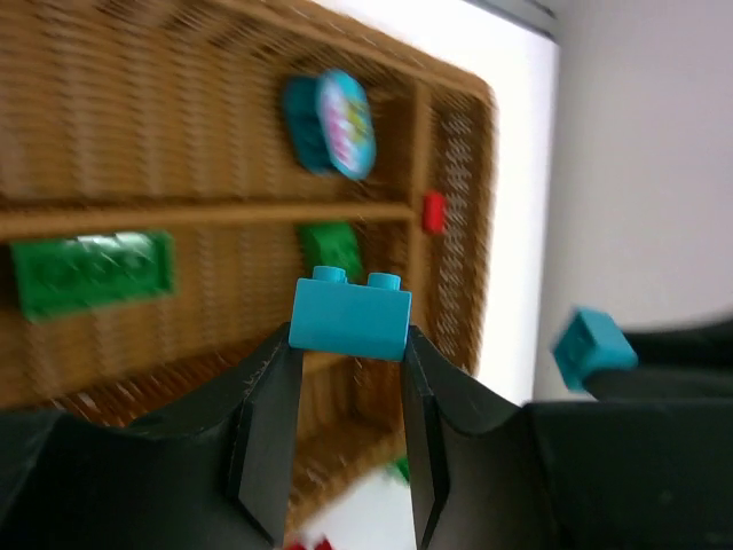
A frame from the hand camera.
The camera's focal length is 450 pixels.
Prompt: What is the depth value of the spot at 541,166 (centimeters)? Use a full sentence.
Response: The estimated depth of the spot at 541,166 from the camera is 67.3 centimeters.

Prompt: Could you check which is nearer to the camera, the spot at 355,372 or the long light blue brick near 349,312? Use a full sentence.
Response: Between the spot at 355,372 and the long light blue brick near 349,312, the one that comes first in depth is the long light blue brick near 349,312.

Prompt: Estimate the distance between the camera and the spot at 176,138. [centimeters] Use a full sentence.
Response: From the viewpoint of this photo, the spot at 176,138 is 22.9 centimeters away.

Prompt: Which is the more faraway one, the spot at 75,246 or the spot at 343,114? Use a full sentence.
Response: Of the spot at 75,246 and the spot at 343,114, the more remote from the camera is the spot at 343,114.

Prompt: Tell me the distance between the camera and the spot at 394,453. [centimeters] Use a full sentence.
Response: The camera sees the spot at 394,453 at a depth of 34.0 centimeters.

